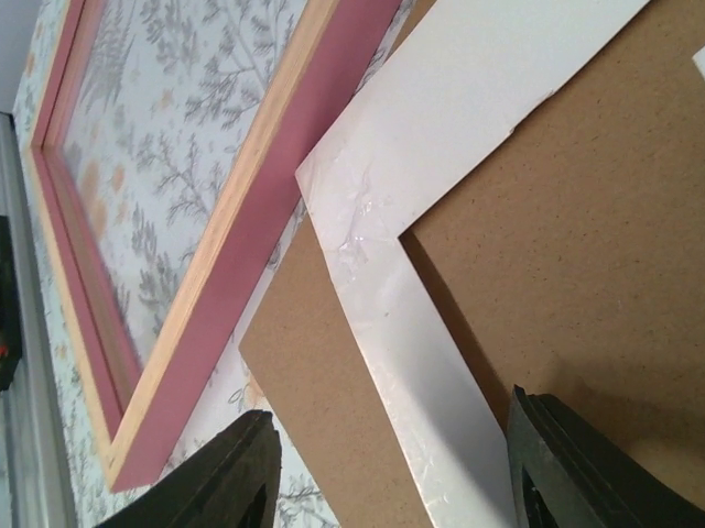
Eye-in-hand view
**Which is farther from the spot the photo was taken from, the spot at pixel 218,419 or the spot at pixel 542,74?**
The spot at pixel 218,419.

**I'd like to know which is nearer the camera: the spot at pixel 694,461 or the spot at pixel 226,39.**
The spot at pixel 694,461.

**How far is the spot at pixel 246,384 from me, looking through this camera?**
180 millimeters.

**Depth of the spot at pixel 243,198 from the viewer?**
163 millimeters.

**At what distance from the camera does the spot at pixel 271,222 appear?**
170 millimeters.

